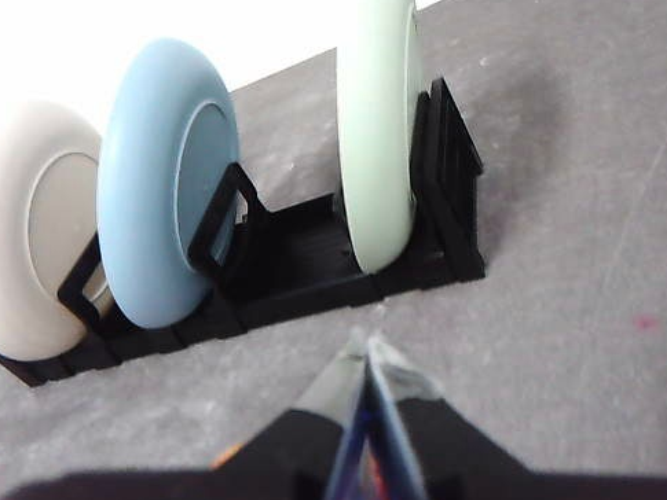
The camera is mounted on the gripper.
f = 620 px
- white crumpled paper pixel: not in frame
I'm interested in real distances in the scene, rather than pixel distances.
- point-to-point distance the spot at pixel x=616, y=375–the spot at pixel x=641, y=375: 1.1 cm
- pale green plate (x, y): x=377, y=95
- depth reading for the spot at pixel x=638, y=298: 30.9 cm
